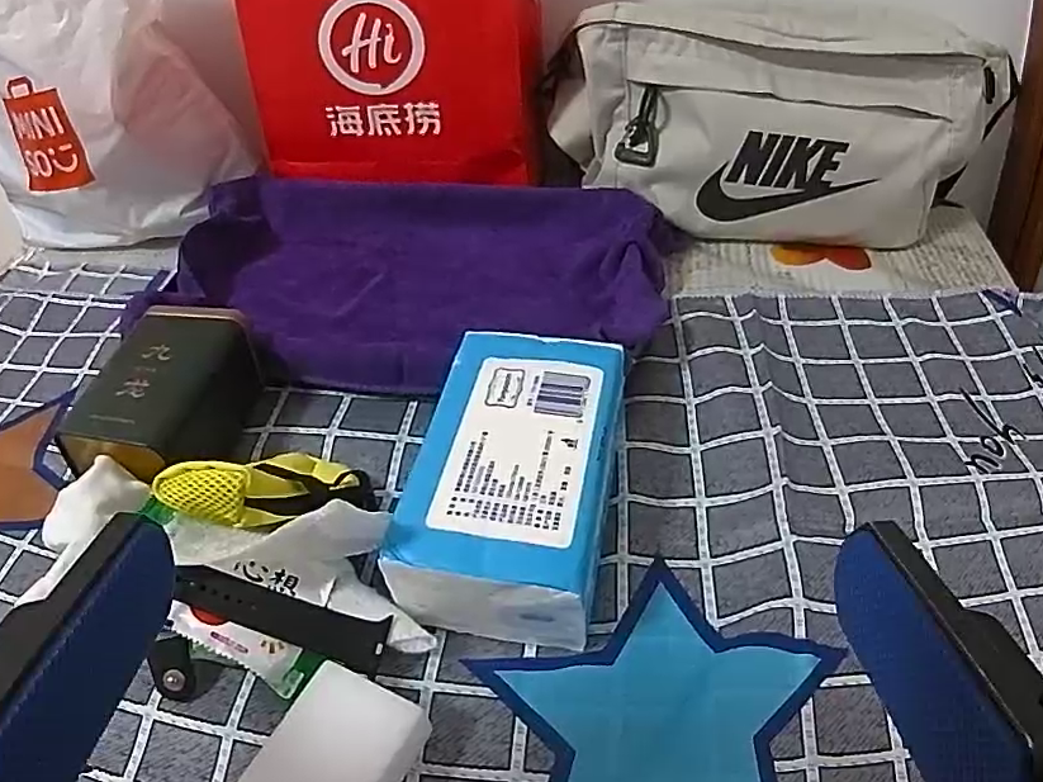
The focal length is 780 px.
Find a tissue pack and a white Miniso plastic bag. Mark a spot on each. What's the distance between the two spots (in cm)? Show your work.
Tissue pack: pixel (492, 543), depth ≈ 32.2 cm
White Miniso plastic bag: pixel (112, 142), depth ≈ 55.7 cm
Gap across the image ≈ 38.4 cm
Depth gap = 55.7 - 32.2 = 23.5 cm
Straight-line distance = √(gap across the image² + depth gap²) = √(38.4² + 23.5²) = 45.0 cm
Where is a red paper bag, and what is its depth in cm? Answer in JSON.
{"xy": [387, 5], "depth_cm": 55.5}
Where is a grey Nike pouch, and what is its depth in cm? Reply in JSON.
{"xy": [767, 124], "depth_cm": 55.2}
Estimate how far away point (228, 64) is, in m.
0.722
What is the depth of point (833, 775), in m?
0.263
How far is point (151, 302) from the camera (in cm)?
51.0
